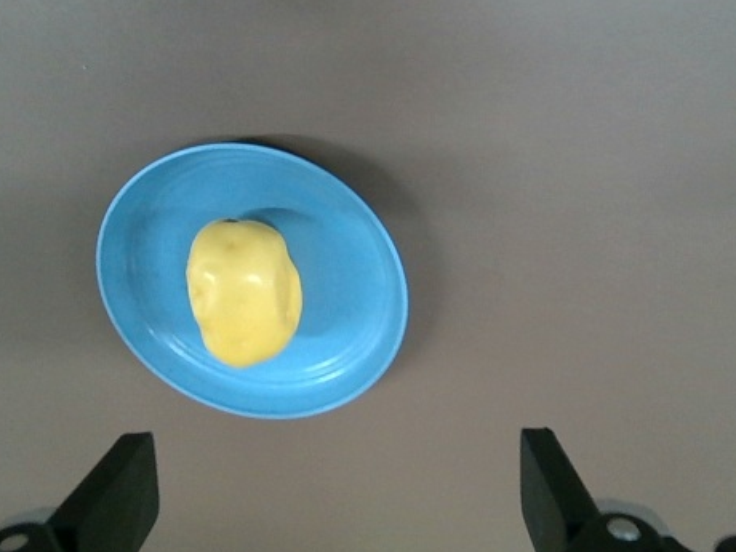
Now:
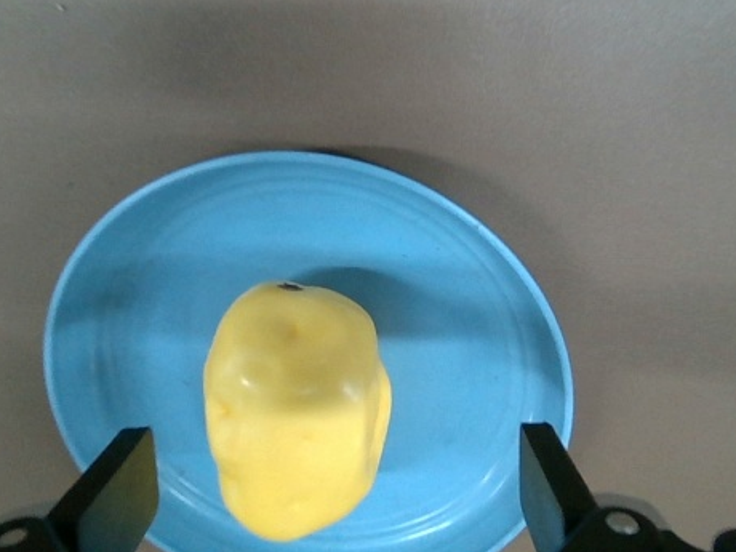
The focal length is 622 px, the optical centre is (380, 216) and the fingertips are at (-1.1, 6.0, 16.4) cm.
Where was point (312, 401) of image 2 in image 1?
[245, 283]
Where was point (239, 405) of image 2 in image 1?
[205, 287]
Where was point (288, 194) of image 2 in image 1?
[230, 166]
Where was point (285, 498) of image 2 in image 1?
[236, 338]
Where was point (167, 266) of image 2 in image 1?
[163, 213]
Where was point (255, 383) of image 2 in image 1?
[212, 274]
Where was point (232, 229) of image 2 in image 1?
[199, 189]
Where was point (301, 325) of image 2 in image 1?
[236, 242]
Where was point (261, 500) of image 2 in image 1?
[223, 340]
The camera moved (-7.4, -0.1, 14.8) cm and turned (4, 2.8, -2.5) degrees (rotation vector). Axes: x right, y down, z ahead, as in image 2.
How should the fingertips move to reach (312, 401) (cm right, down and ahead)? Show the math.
Match in image 1: (245, 283)
Lens distortion: small
With the camera's turn undone = (245, 283) rotated by (-4, -2.8, 2.5) degrees = (207, 322)
Shift in x = 207 - 312 = -105 px
Pixels from centre = 207 - 380 = -173 px
Depth = (focal length · move right - pixels from centre · move ahead) / shift = (622 · (-7.4) - (-173) · 14.8) / (-105) = (-4602.8 - (-2560.4)) / (-105) = -2042.4 / (-105) = 19.5 cm
Right of the camera = (x - centre x) · depth / focal length = (312 - 380) · 19.5 / 622 = -2.1 cm
Down from the camera = (y - centre y) · depth / focal length = (401 - 216) · 19.5 / 622 = 5.8 cm
Offset = (right, down, depth) - fingertips = (-2.1, 5.8, 19.5) - (-1.1, 6.0, 16.4) = (-1.0, -0.2, 3.1) cm
Would closing now pinch that exact spot? no
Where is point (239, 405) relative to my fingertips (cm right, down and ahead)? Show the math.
Match in image 1: (205, 287)
Lens distortion: small
With the camera's turn undone = (205, 287) rotated by (-4, -2.8, 2.5) degrees = (166, 324)
Shift in y = 324 - 405 = -81 px
Pixels from centre = 324 - 216 = 108 px
Depth = (focal length · move down - pixels from centre · move ahead) / shift = (622 · (-0.1) - 108 · 14.8) / (-81) = (-62.2 - 1598.4) / (-81) = -1660.6 / (-81) = 20.5 cm
Right of the camera = (x - centre x) · depth / focal length = (239 - 380) · 20.5 / 622 = -4.6 cm
Down from the camera = (y - centre y) · depth / focal length = (405 - 216) · 20.5 / 622 = 6.2 cm
Offset = (right, down, depth) - fingertips = (-4.6, 6.2, 20.5) - (-1.1, 6.0, 16.4) = (-3.5, 0.2, 4.1) cm
Would closing now pinch that exact spot? no
